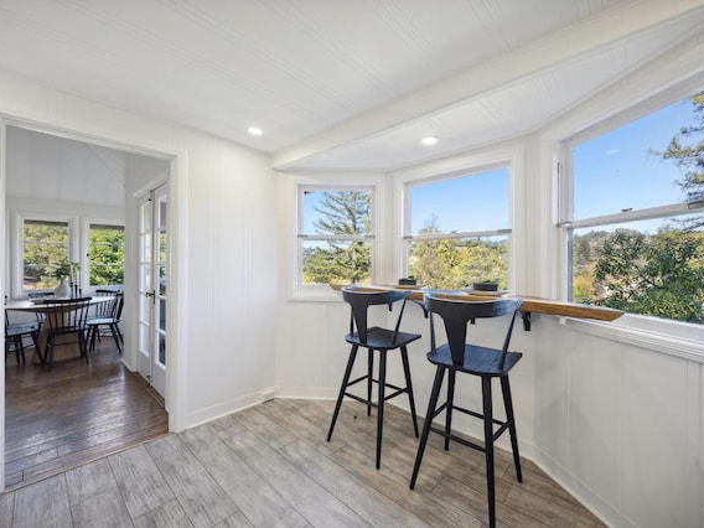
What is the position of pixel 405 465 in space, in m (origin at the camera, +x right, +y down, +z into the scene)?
(0.34, 1.29, 1.96)

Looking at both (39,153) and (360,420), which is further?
(39,153)

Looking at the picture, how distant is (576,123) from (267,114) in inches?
77.5

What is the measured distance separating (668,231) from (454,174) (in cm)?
145

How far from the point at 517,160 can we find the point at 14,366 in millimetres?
5906

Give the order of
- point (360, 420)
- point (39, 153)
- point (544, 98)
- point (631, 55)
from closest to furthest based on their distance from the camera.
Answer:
1. point (631, 55)
2. point (544, 98)
3. point (360, 420)
4. point (39, 153)

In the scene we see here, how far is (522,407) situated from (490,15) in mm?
2238

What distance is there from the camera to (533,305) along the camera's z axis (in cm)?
171

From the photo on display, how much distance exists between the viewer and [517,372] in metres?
2.09

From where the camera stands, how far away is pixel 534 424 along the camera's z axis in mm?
2017

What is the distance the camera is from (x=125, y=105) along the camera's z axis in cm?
205

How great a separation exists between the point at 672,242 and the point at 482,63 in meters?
1.25

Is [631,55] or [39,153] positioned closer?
[631,55]

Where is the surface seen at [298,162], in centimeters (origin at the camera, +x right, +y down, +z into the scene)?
(-49, -91, 274)

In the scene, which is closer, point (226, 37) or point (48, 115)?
point (226, 37)

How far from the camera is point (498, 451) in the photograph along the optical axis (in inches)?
82.9

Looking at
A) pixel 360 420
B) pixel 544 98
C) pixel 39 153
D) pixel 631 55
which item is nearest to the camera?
pixel 631 55

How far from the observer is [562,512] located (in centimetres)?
158

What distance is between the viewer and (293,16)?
1.30 meters

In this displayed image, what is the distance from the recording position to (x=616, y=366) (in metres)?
1.52

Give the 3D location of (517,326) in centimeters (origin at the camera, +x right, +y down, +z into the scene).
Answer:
(113, 43, 209)

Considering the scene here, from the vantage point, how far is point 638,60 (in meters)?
1.41

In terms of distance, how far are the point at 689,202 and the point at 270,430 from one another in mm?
2814
